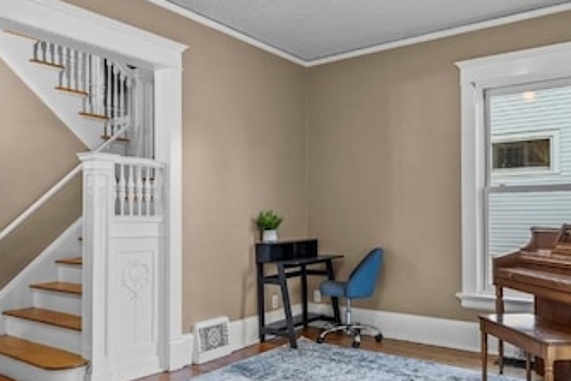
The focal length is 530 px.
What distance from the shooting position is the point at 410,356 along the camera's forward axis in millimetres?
4147

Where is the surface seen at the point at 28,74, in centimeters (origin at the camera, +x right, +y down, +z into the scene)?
(-222, -99, 453)

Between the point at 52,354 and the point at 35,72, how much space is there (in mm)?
2455

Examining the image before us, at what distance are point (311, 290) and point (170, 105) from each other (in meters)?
2.47

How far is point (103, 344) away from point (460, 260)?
9.47 feet

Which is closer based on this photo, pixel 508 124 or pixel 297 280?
pixel 508 124

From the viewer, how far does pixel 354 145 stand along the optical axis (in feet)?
16.8

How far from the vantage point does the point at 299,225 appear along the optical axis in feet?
17.4

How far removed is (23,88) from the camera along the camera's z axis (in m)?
4.52

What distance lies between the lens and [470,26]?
174 inches

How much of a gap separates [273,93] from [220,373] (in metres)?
2.62

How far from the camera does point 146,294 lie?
12.3 feet

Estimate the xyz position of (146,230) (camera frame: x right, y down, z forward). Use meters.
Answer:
(-1.00, 0.29, 3.77)

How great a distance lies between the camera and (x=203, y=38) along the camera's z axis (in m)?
4.29

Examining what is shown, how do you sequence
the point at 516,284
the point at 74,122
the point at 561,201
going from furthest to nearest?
the point at 74,122
the point at 561,201
the point at 516,284

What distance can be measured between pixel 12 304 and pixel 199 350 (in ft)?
5.41

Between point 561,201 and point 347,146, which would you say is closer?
point 561,201

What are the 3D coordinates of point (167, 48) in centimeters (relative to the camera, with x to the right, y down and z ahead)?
(-88, -104, 391)

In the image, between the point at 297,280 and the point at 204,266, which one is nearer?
the point at 204,266

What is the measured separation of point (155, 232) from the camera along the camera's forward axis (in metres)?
3.83

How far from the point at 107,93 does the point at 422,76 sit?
297 centimetres

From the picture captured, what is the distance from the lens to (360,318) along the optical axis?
4.99 metres

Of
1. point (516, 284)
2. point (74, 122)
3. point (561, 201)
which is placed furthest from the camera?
point (74, 122)
